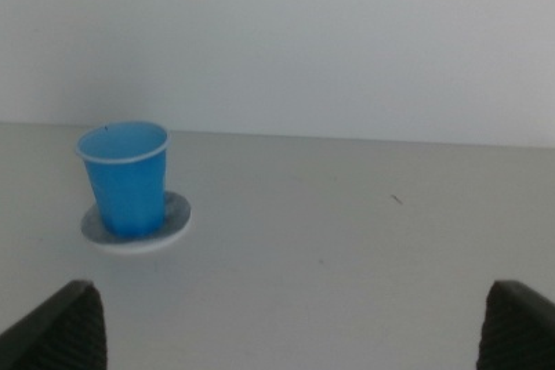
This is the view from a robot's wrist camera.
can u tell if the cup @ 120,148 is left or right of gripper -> It's left for the cup @ 120,148.
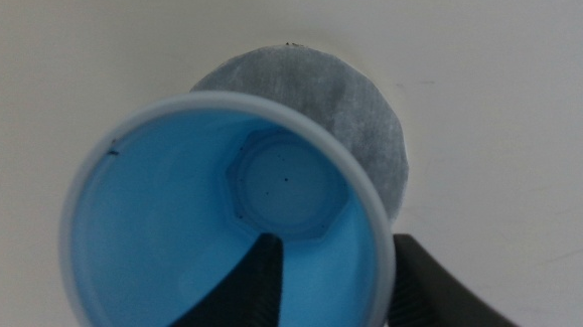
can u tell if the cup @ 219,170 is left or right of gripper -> It's left for the cup @ 219,170.
